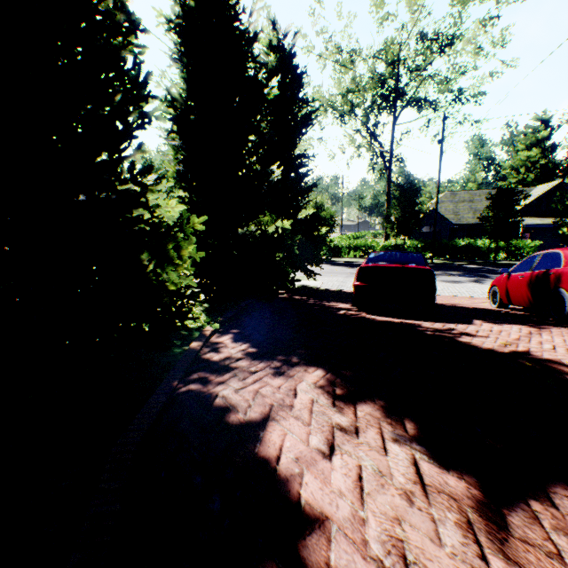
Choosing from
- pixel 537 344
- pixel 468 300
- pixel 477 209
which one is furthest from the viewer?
pixel 477 209

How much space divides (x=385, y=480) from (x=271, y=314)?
498 centimetres

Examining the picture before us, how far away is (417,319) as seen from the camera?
619 cm

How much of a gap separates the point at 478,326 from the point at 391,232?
71.4 ft

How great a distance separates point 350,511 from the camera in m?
1.70

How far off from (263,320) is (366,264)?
9.64 feet

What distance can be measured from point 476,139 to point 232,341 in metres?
91.9

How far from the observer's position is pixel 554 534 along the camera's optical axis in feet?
5.10

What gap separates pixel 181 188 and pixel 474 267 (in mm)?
23120

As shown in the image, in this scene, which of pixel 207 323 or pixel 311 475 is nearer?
pixel 311 475

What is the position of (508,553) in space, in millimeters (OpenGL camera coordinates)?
(1161, -1396, -1472)

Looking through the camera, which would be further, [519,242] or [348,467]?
[519,242]

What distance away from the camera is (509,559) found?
4.74ft

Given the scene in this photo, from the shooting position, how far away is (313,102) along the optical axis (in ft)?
44.3

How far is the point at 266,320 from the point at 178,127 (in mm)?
5869

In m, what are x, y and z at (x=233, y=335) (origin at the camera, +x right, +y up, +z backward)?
(-0.90, -0.92, -5.09)

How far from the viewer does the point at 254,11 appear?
8023 millimetres

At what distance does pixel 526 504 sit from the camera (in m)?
1.73

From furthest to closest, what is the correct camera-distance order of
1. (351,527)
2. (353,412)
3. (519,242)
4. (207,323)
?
(519,242) > (207,323) > (353,412) > (351,527)

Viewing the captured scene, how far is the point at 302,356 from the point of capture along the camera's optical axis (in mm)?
3986

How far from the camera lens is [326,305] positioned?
26.2 ft

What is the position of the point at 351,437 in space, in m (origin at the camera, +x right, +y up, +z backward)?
(0.54, -1.25, -2.30)

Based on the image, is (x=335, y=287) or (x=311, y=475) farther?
(x=335, y=287)
